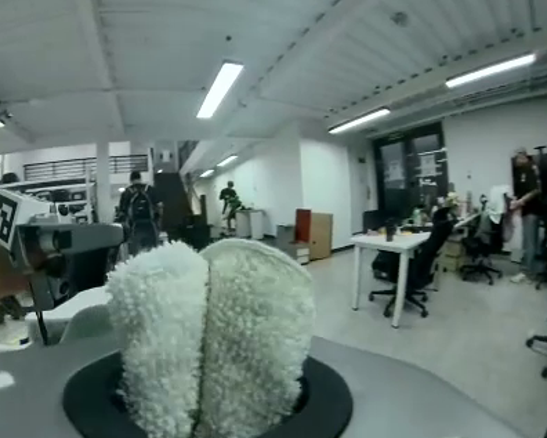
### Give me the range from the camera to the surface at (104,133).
2.893 metres.

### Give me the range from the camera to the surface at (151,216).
2.350 metres.

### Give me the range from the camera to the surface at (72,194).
2.370 metres.

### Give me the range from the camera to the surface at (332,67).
2.488 metres.

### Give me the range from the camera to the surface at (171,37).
1.485 metres.

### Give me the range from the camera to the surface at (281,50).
2.045 metres.

